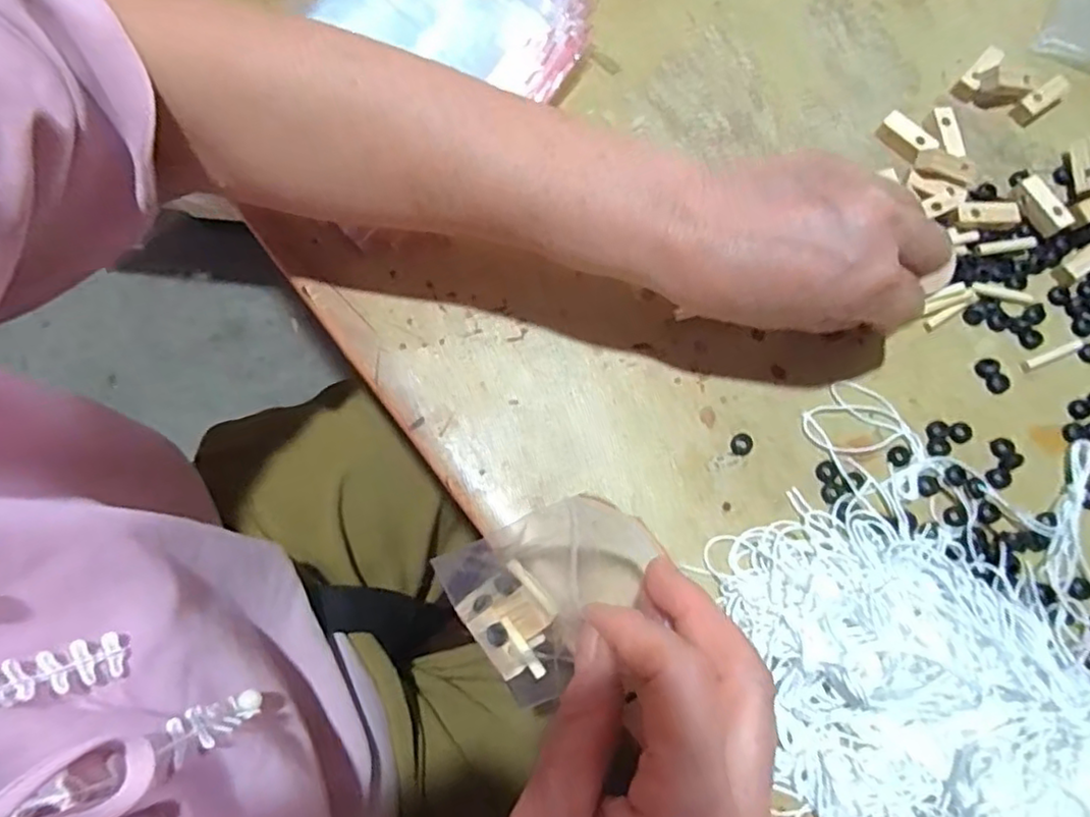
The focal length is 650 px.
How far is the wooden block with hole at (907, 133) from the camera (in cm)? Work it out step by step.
Opposite edges: (890, 112), (935, 149)
Real size ~ 3.1 cm
Size in the image = sqrt((935 - 890)**2 + (149 - 112)**2) = 58 px
Distance from the camera = focal length * real size / size in the image = 650 * 3.1 / 58 = 34.7 cm
